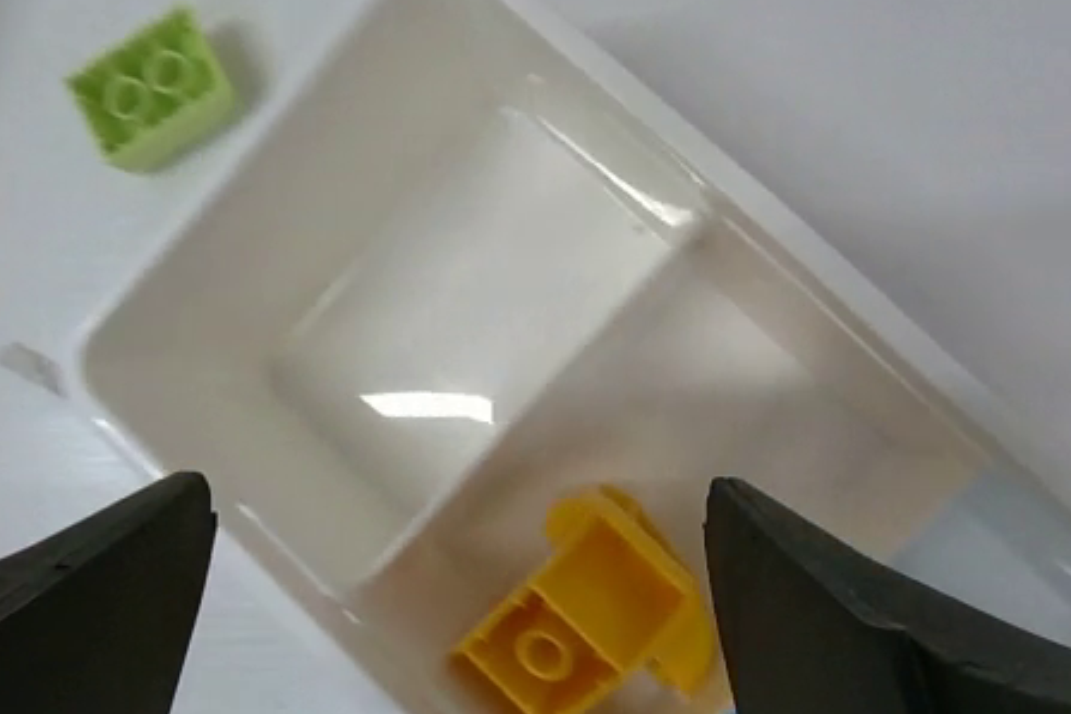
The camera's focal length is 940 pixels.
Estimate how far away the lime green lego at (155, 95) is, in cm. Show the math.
True size ≈ 4.6 cm
Edges: (95, 132), (216, 59)
Apparent size = √((216 − 95)² + (132 − 59)²) = 141 px
Depth = focal length × true size ÷ apparent size = 940 × 4.6 ÷ 141 = 30.7 cm
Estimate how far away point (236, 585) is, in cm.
31.6
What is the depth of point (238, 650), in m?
0.315
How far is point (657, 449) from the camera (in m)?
0.293
